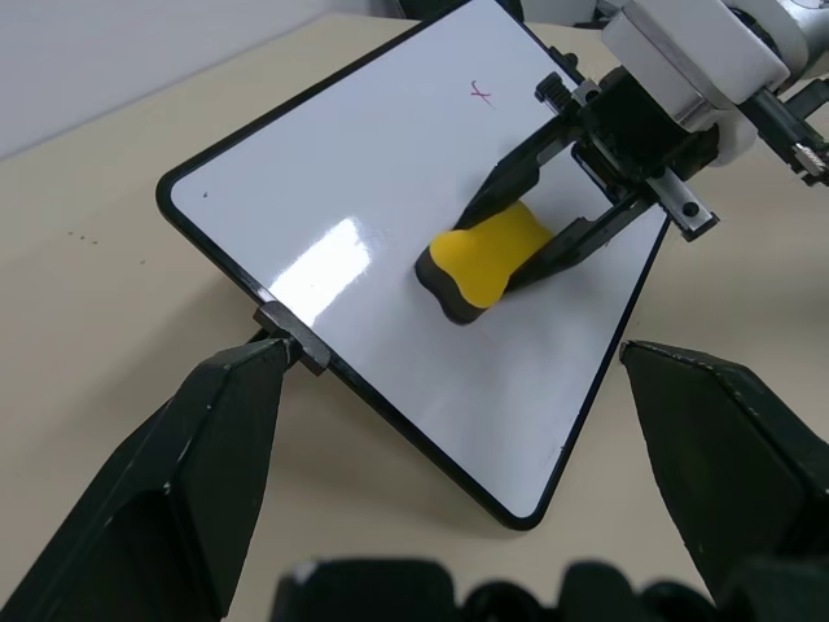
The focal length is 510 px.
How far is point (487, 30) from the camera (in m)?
0.304
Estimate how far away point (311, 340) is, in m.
0.183
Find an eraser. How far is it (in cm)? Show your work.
Position in the image: (485, 254)
Endpoints: (462, 230), (507, 285)
Apparent span = √((507 − 462)² + (285 − 230)²) = 71 px
Real span ≈ 3.1 cm
Distance = focal length × real span / apparent span = 510 × 3.1 / 71 = 22.3 cm
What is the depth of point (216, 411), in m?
0.068
